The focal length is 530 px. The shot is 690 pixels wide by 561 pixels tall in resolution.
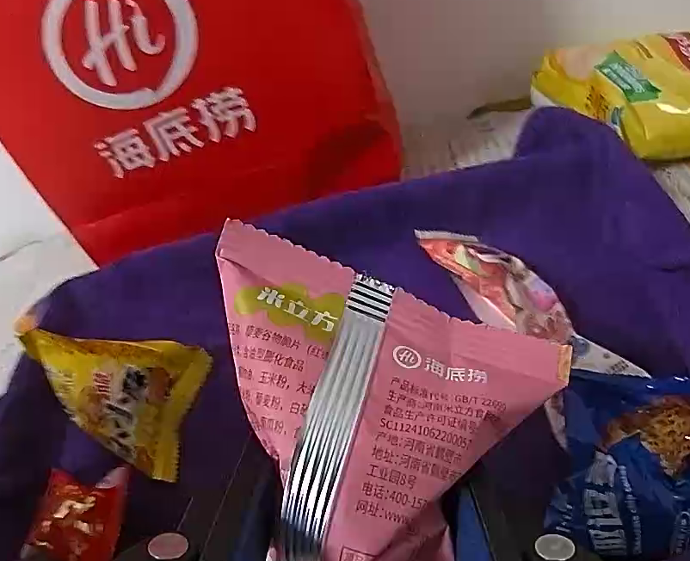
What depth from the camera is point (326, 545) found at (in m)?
0.087

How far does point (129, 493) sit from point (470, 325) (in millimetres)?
177

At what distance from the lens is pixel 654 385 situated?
0.148m

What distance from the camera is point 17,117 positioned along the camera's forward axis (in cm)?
25.8

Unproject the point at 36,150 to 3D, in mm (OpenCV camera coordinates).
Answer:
(-188, -82, 276)

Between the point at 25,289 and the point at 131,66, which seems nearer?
the point at 131,66

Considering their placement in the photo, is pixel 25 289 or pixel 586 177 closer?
pixel 586 177

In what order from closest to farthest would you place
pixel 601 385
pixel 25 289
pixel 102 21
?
pixel 601 385
pixel 102 21
pixel 25 289

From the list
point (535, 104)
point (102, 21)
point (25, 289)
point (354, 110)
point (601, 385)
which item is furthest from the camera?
point (25, 289)

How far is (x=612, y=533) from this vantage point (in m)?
0.125

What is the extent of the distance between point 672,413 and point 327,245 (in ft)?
0.595

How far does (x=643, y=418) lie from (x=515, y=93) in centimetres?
30.0

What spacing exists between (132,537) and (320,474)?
0.145 meters

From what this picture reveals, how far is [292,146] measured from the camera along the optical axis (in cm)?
28.3

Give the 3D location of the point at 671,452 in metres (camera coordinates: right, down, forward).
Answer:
(0.099, 0.051, 0.132)

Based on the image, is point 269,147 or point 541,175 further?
point 269,147

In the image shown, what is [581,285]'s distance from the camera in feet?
0.706

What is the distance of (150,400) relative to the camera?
0.218m

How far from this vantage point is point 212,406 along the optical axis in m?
0.231

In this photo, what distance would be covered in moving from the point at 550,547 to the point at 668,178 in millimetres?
264

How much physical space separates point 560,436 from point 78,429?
0.754ft

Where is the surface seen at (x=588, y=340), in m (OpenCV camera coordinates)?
(0.098, 0.023, 0.195)

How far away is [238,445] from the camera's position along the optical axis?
0.689ft
